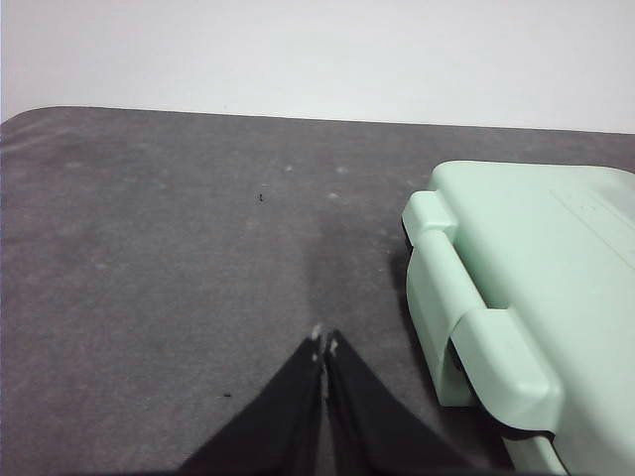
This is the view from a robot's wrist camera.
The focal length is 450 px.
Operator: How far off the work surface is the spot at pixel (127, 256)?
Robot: Its height is 0.0 cm.
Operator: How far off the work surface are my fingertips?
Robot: The drop is 11.8 cm.
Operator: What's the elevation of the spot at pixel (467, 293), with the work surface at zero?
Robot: Its height is 7.3 cm.
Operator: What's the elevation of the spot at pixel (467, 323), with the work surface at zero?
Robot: It's 7.3 cm up.
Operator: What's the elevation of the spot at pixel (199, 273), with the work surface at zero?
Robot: Its height is 0.0 cm.
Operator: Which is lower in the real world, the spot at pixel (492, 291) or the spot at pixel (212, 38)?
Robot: The spot at pixel (492, 291) is lower.
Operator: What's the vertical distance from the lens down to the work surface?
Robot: It's 21.1 cm up.
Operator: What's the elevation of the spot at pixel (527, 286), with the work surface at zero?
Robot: Its height is 8.6 cm.
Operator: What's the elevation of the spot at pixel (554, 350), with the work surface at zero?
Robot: Its height is 8.4 cm.
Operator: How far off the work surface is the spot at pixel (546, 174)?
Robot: It's 8.7 cm up.
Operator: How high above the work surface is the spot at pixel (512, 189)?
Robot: Its height is 8.6 cm.
